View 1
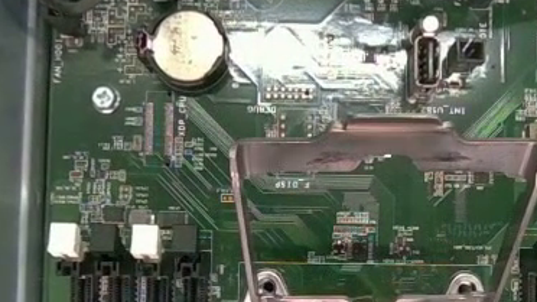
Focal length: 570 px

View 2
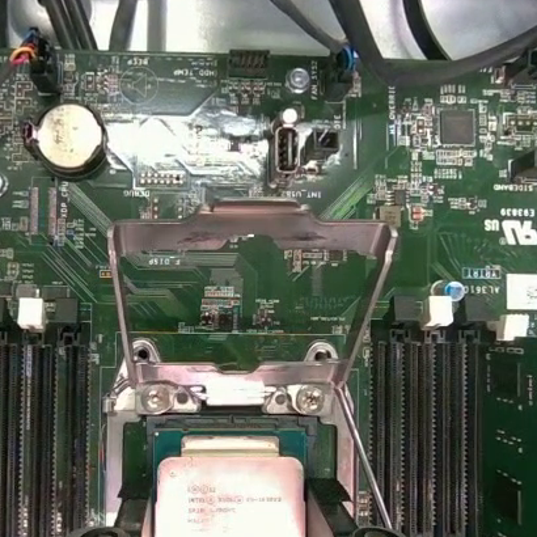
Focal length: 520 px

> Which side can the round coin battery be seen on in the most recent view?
Left
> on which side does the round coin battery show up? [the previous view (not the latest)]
Left
